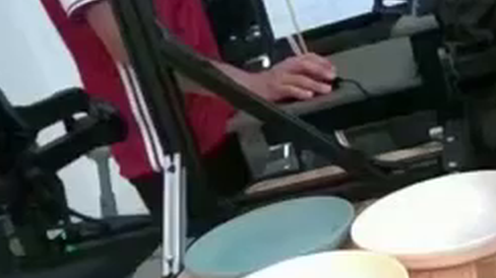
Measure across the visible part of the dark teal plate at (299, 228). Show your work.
Physical size ~ 18.8 cm
Edges: (185, 266), (353, 210)
Size in pixels = sqrt((353 - 185)**2 + (266 - 210)**2) = 177 px
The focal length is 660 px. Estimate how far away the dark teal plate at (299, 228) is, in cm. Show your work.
Depth = focal length * physical size / size in pixels = 660 * 18.8 / 177 = 70.1 cm
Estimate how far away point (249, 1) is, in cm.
349.2
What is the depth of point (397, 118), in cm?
109.7
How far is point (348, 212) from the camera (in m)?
0.700
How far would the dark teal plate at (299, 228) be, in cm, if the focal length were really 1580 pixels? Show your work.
Depth = focal length * physical size / size in pixels = 1580 * 18.8 / 177 = 167.8 cm
